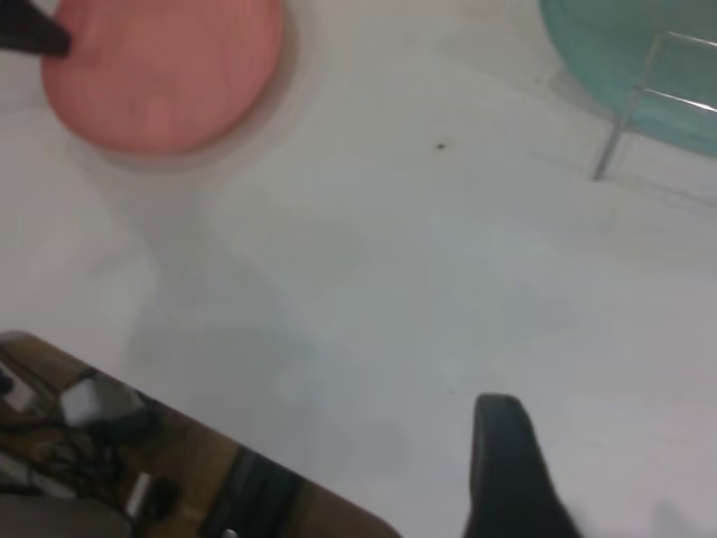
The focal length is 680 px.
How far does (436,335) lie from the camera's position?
438mm

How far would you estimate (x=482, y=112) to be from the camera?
19.13 inches

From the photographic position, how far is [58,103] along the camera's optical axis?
0.58 meters

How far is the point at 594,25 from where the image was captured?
1.372 ft

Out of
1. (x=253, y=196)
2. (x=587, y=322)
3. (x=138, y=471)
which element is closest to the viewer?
(x=587, y=322)

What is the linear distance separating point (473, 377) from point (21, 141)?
0.45 metres

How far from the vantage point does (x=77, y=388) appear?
137.4 centimetres

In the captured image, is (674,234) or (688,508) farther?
(674,234)

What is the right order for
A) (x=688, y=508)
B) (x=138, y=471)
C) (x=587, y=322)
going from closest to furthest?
(x=688, y=508) < (x=587, y=322) < (x=138, y=471)

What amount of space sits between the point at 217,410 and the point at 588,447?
0.24 metres

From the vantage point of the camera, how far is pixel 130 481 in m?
1.40

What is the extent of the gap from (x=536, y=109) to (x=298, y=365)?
0.790ft

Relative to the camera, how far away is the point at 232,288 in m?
0.49

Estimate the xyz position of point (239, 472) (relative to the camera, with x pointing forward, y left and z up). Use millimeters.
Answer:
(1294, 214, -374)

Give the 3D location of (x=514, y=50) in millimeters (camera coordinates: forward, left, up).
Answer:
(496, -117, 162)

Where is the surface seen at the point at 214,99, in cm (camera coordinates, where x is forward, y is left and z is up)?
(54.7, 11.0, 14.1)

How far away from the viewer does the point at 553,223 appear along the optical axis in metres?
0.44

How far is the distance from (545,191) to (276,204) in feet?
0.63

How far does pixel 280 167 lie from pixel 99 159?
0.17 meters

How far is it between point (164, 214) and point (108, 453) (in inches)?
41.18

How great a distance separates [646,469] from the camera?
378mm

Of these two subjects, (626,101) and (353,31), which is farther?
(353,31)

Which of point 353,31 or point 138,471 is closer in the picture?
point 353,31
